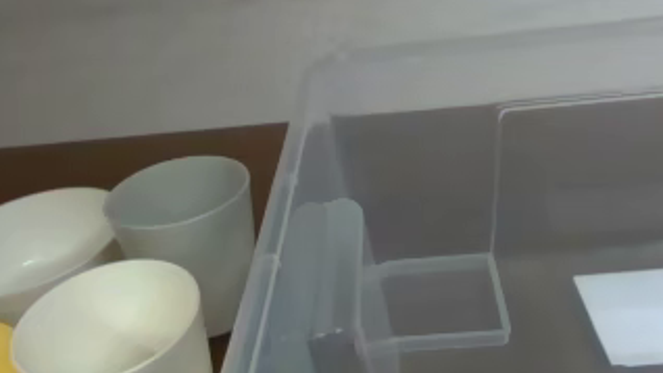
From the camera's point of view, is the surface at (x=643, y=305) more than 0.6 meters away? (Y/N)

N

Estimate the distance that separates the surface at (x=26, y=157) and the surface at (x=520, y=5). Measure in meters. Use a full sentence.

The 3D distance between the surface at (x=26, y=157) and the surface at (x=520, y=5) comes to 0.492 meters.

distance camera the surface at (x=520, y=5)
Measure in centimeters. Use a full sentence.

Seen from the camera, the surface at (x=520, y=5) lies at a depth of 57.4 centimeters.

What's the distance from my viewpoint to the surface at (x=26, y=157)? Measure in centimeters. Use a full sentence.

The surface at (x=26, y=157) has a depth from the camera of 68.2 centimeters.

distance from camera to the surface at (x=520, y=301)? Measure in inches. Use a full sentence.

From where the picture was taken, the surface at (x=520, y=301) is about 14.3 inches away.

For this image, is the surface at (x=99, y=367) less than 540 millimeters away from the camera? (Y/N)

Y

